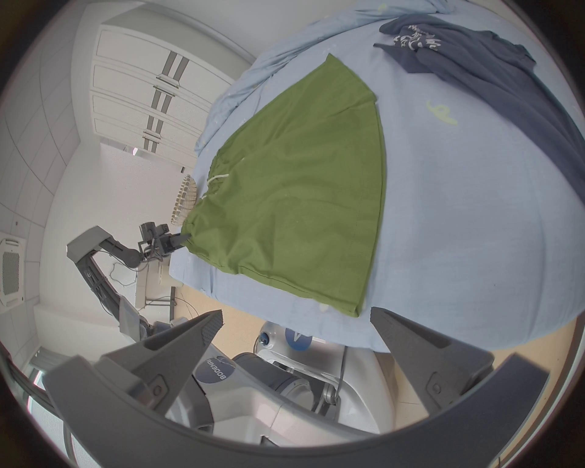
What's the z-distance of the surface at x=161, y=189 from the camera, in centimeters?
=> About 207.2cm.
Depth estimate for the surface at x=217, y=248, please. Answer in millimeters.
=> It's roughly 310mm from the lens.
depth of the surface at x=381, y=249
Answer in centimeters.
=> Somewhere near 13.3cm.
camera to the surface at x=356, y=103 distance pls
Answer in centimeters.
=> The camera is 17.5cm from the surface at x=356, y=103.
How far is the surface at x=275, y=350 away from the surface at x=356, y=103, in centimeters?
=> Somewhere around 61.4cm.
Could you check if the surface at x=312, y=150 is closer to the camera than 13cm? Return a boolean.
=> False
